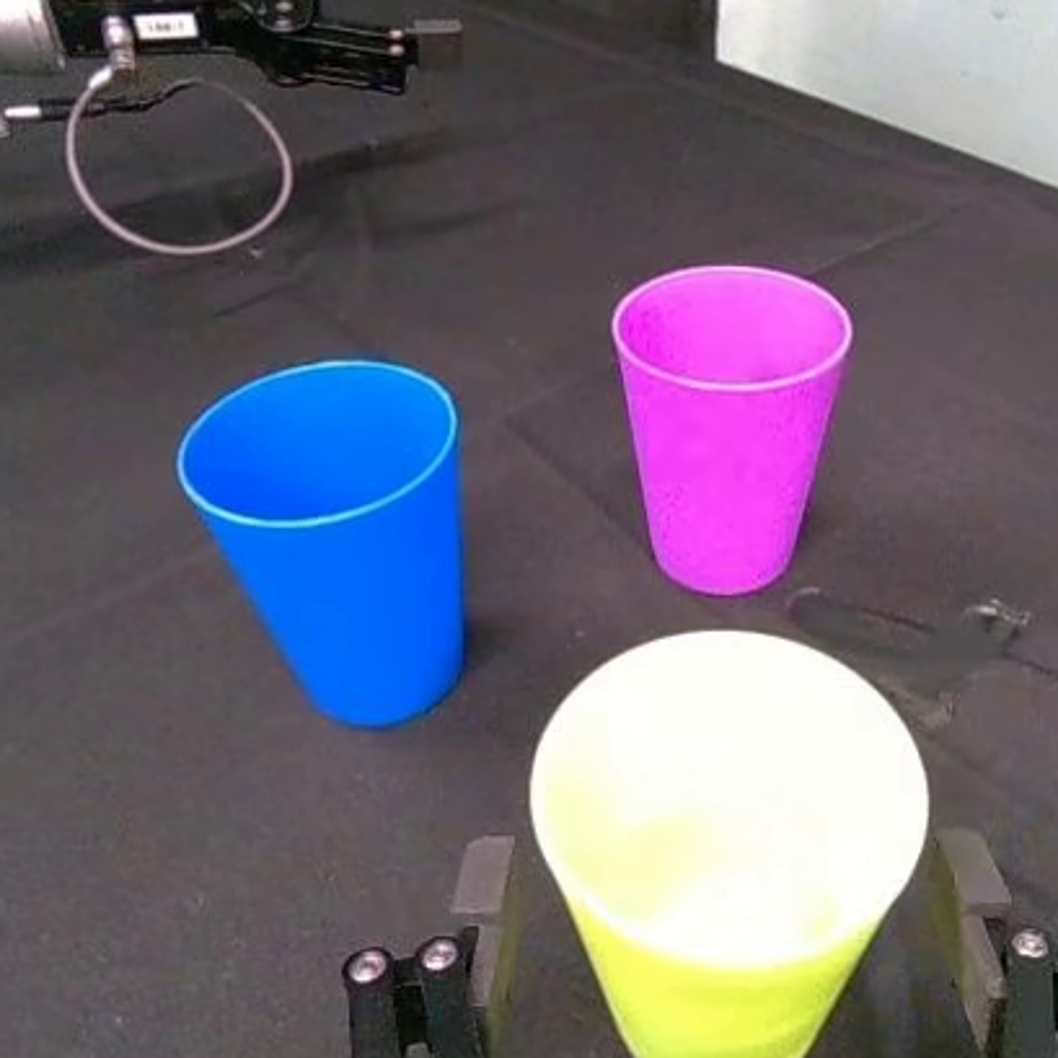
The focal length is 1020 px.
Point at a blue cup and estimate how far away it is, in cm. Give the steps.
Position in the image: (319, 472)
Opposite edges: (314, 365), (330, 714)
Size in the image = sqrt((330 - 314)**2 + (714 - 365)**2) = 349 px
True size ~ 9.1 cm
Depth = focal length * true size / size in the image = 1020 * 9.1 / 349 = 26.6 cm
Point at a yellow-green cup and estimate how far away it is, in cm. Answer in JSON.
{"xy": [733, 800], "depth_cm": 18.2}
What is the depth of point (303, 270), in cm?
46.9
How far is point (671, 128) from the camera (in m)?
0.594
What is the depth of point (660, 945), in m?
0.154
